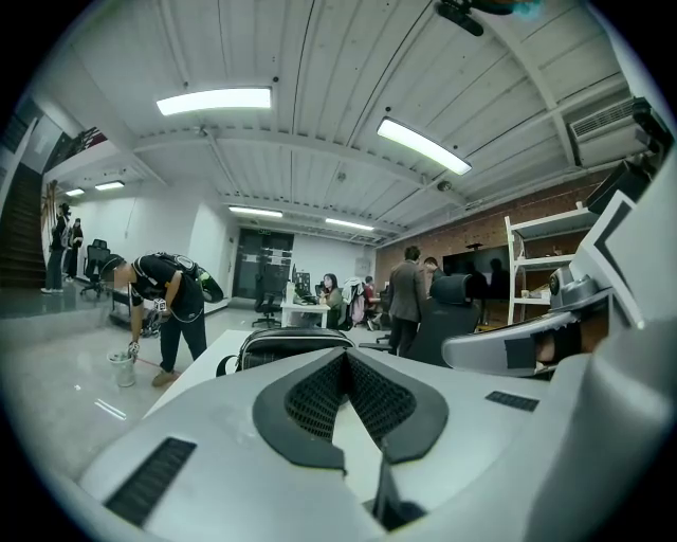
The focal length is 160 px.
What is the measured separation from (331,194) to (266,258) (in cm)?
274.3

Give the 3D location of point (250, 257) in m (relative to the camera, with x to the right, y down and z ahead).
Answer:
(-2.733, -0.350, 4.331)

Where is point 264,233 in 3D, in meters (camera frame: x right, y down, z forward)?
(-2.347, -1.091, 4.485)

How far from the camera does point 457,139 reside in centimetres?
136.3

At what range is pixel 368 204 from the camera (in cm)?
340.9

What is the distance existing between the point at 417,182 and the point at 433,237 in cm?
165.1

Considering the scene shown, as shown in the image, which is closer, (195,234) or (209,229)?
(195,234)

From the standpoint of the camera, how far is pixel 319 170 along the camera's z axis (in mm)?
2399

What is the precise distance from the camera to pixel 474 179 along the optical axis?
195.7 centimetres

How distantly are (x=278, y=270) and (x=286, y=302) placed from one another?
2.937m

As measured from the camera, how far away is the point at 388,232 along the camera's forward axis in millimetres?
4710

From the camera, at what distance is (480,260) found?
76.29 inches

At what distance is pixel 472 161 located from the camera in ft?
5.358

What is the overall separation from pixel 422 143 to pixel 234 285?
527.0 cm

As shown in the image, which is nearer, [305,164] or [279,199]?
[305,164]

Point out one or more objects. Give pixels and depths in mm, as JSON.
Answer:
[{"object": "bag", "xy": [284, 344], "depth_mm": 291}]

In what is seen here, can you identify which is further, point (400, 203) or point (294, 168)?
point (400, 203)

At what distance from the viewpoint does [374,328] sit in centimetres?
371.0
